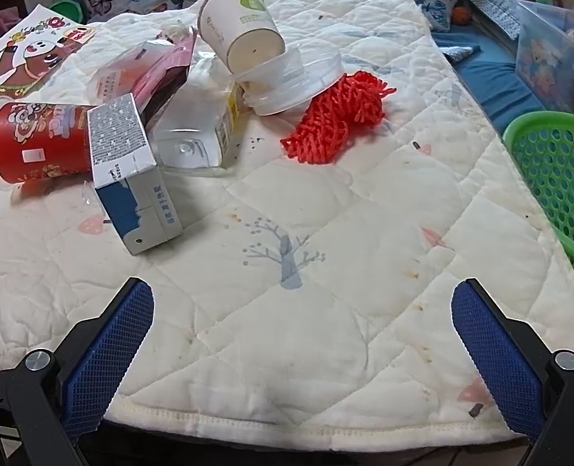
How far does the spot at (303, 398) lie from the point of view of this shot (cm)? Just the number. 17.4
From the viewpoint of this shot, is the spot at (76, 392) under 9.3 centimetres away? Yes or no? yes
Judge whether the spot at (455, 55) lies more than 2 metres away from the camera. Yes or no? no
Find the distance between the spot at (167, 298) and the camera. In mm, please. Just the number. 216
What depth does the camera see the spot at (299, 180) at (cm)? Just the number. 27.5
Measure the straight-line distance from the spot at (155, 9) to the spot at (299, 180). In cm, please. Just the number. 164.2
